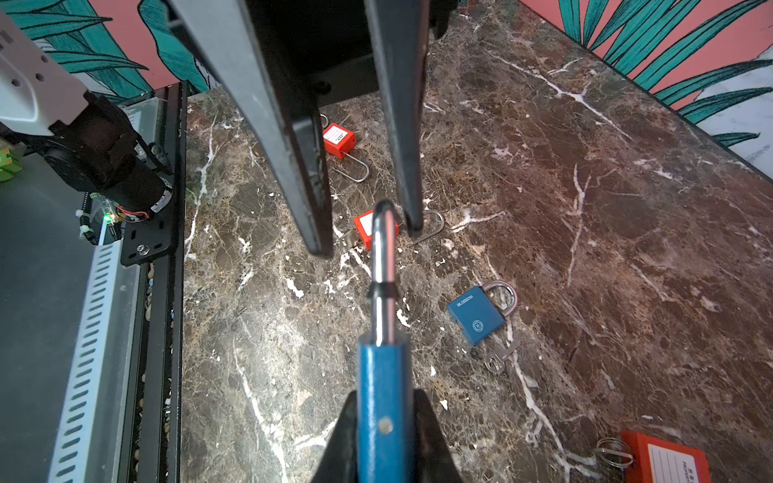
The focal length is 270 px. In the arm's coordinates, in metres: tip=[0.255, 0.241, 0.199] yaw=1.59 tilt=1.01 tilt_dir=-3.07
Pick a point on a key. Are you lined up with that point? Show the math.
Key: pixel (497, 359)
Going straight down, the gripper lands at: (380, 404)
Gap right in the picture: about 0.099 m
Gap up in the picture: about 0.044 m
Picture right, in the arm's axes = (cos(yaw), sin(yaw)) = (cos(1.59), sin(1.59)) = (-0.019, 1.000)
Picture up, in the arm's axes = (-sin(yaw), cos(yaw)) = (-1.000, -0.019)
Move = gap right * picture right + gap up * picture up = 0.099 * (-0.019, 1.000) + 0.044 * (-1.000, -0.019) = (-0.046, 0.098) m
Target = tip + move = (0.255, 0.241) + (-0.046, 0.098) = (0.209, 0.339) m
Distance to move = sqrt((-0.046)^2 + 0.098^2) = 0.108 m
Lined up (within 0.02 m)? 0.108 >= 0.02, so no
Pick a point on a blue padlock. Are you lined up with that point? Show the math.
Blue padlock: pixel (383, 372)
Going straight down, the gripper lands at: (380, 404)
Gap right in the picture: about 0.004 m
Gap up in the picture: about 0.003 m
Picture right, in the arm's axes = (cos(yaw), sin(yaw)) = (cos(1.59), sin(1.59)) = (-0.019, 1.000)
Picture up, in the arm's axes = (-sin(yaw), cos(yaw)) = (-1.000, -0.019)
Move = gap right * picture right + gap up * picture up = 0.004 * (-0.019, 1.000) + 0.003 * (-1.000, -0.019) = (-0.003, 0.004) m
Target = tip + move = (0.255, 0.241) + (-0.003, 0.004) = (0.252, 0.245) m
Distance to move = sqrt((-0.003)^2 + 0.004^2) = 0.005 m
Lined up (within 0.02 m)? 0.005 < 0.02, so yes
